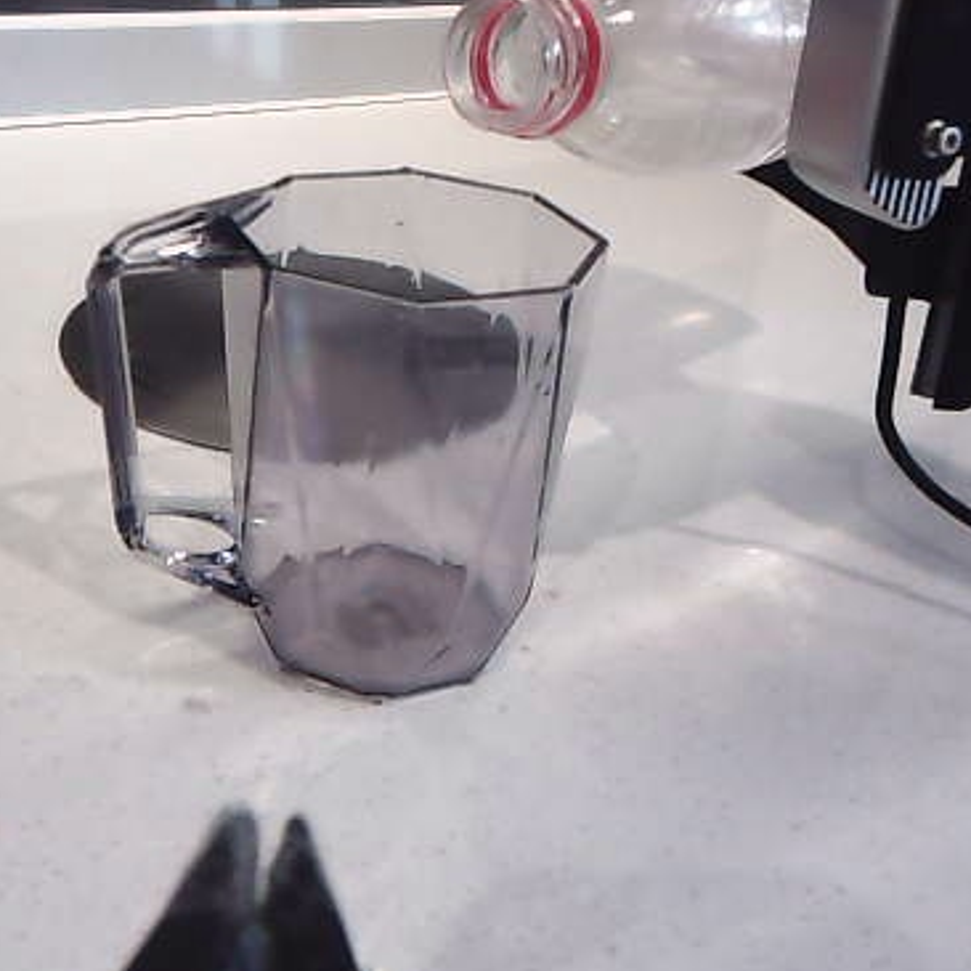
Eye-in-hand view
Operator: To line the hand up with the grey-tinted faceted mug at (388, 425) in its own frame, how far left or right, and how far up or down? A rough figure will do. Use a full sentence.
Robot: To center the grey-tinted faceted mug at (388, 425) on the tool axis, the gripper moves 1 cm to the right and 5 cm down.
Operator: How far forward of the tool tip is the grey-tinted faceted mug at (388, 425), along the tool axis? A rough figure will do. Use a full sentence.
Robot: Moving straight along its axis, the tool tip reaches the level of the grey-tinted faceted mug at (388, 425) after 14 cm.
